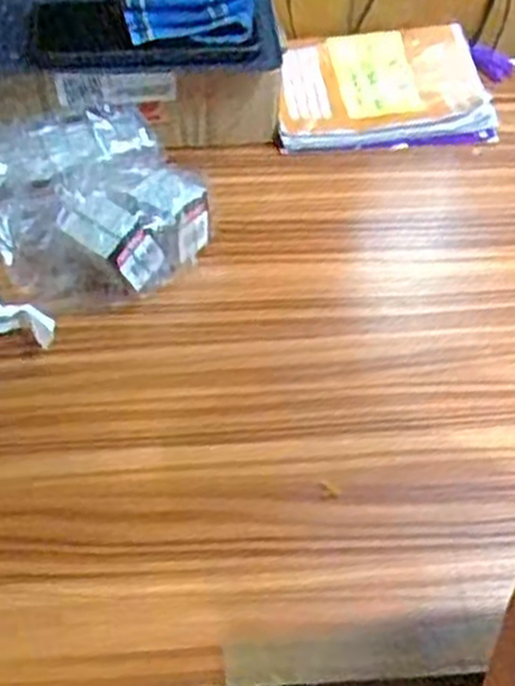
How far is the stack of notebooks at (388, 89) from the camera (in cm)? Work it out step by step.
Opposite edges: (277, 112), (493, 97)
Physical size ≈ 20.3 cm
Size in the image = √((493 − 277)² + (112 − 97)²) = 217 px
Focal length ≈ 880 px
Depth = focal length × physical size / size in the image = 880 × 20.3 / 217 = 82.3 cm
